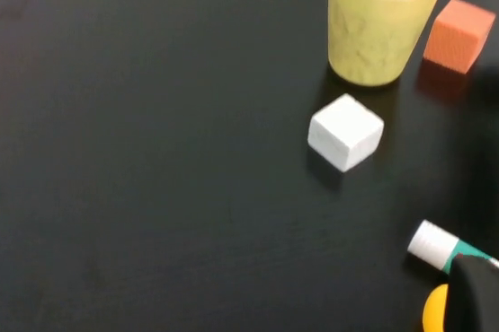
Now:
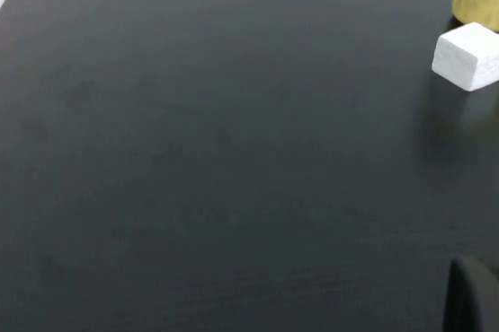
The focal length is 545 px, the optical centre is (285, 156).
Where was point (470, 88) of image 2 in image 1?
[345, 169]
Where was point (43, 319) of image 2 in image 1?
out of view
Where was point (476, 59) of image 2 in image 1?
[347, 148]
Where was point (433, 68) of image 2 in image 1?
[309, 143]
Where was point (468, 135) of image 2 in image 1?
[342, 235]
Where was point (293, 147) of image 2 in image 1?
[166, 274]
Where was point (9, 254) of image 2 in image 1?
out of view
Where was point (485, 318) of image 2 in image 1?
on the gripper
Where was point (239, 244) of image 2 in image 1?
out of view
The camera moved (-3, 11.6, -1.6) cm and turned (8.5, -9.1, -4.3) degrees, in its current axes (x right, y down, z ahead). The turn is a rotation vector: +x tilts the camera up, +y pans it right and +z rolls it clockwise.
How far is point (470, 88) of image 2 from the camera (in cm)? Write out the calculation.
In image 1: (345, 169)
Lens distortion: small
Without the rotation = (345, 169) rotated by (-8.5, 9.1, 4.3) degrees = (432, 261)
Disparity in y = 261 − 88 = 173 px
Pixels from centre = 261 − 156 = 105 px
Depth = (focal length × move down − pixels from centre × move ahead) ÷ disparity = (545 × 11.6 − 105 × (-1.6)) ÷ 173 = (6322 − (-168)) ÷ 173 = 6490 ÷ 173 = 37.5 cm
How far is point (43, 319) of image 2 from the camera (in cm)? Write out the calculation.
In image 1: out of view, so can't triangulate
Depth ≈ 22.7 cm
